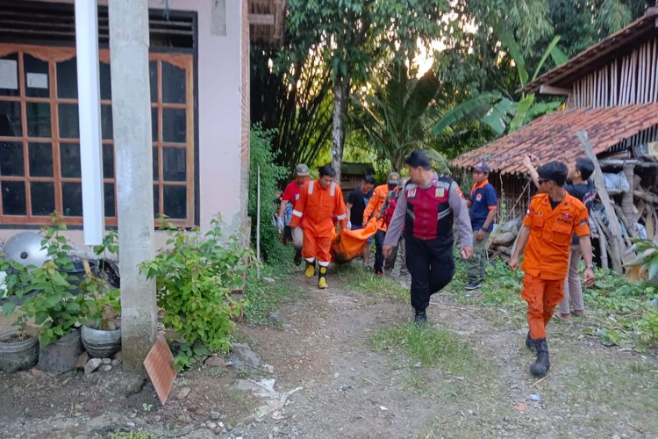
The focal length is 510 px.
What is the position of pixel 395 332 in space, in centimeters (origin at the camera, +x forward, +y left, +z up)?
(514, -67, -113)

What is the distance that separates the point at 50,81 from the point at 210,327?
3.38 meters

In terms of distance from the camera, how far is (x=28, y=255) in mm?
4887

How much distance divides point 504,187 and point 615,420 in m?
7.81

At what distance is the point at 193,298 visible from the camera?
3.70 meters

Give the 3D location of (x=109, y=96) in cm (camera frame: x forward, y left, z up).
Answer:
(542, 233, 131)

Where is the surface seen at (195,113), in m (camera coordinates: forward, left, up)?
(5.47, 1.43, 1.13)

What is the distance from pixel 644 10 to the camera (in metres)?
13.7

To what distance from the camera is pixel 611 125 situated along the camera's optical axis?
902 centimetres

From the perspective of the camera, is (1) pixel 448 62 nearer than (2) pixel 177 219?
No

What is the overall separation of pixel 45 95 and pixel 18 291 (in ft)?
9.21

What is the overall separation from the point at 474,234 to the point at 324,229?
2.20 meters

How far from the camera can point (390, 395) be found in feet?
12.9

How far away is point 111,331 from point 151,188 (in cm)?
106

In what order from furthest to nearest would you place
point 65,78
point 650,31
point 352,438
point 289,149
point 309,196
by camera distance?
point 289,149 → point 650,31 → point 309,196 → point 65,78 → point 352,438

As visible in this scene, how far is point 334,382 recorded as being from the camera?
414 centimetres

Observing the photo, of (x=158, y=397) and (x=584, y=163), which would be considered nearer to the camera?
(x=158, y=397)

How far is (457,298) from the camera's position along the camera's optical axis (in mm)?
6832

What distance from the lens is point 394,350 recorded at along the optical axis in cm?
479

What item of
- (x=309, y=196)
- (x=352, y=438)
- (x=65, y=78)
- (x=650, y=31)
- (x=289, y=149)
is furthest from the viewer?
(x=289, y=149)

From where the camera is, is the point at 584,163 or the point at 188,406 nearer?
the point at 188,406

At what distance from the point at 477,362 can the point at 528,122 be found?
31.1 ft

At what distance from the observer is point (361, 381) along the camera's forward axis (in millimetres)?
4176
